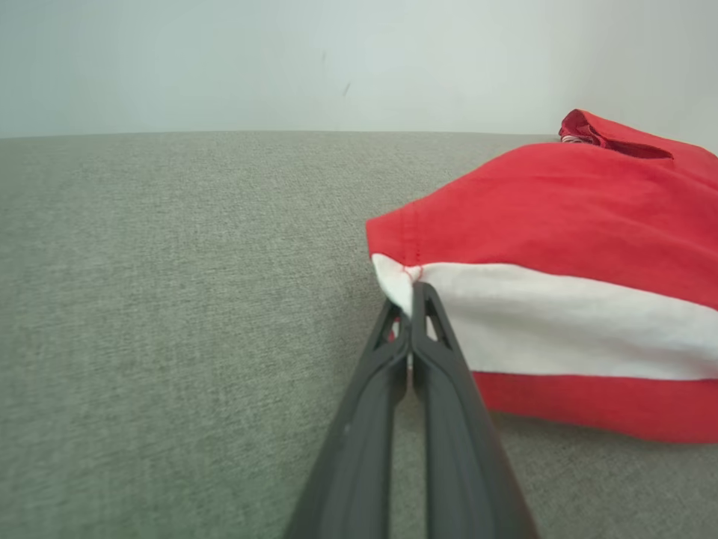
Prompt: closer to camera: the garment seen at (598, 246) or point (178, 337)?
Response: the garment seen at (598, 246)

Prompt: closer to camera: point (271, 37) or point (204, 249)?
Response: point (204, 249)

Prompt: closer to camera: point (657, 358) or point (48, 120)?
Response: point (657, 358)

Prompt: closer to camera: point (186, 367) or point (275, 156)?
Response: point (186, 367)

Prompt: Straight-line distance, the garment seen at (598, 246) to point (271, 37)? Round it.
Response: 43 centimetres

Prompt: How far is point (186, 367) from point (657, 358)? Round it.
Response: 16 centimetres

